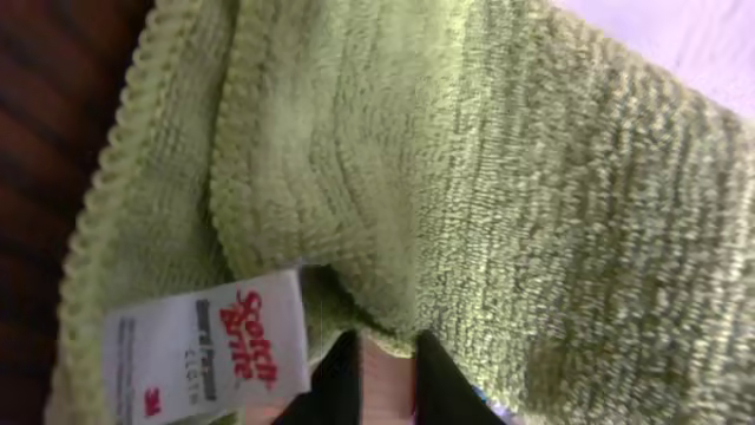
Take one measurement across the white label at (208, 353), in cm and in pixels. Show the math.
True span ≈ 3.3 cm
Opposite edges: (102, 378), (306, 331)
Apparent span = √((306 − 102)² + (378 − 331)²) = 209 px
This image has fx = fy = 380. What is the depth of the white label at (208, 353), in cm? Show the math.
Distance from the camera = focal length × true span ÷ apparent span = 380 × 3.3 ÷ 209 = 6.0 cm
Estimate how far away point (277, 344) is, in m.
0.07
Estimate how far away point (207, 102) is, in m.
0.07
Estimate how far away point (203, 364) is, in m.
0.07
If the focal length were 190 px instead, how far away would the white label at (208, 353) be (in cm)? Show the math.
Distance from the camera = focal length × true span ÷ apparent span = 190 × 3.3 ÷ 209 = 3.0 cm
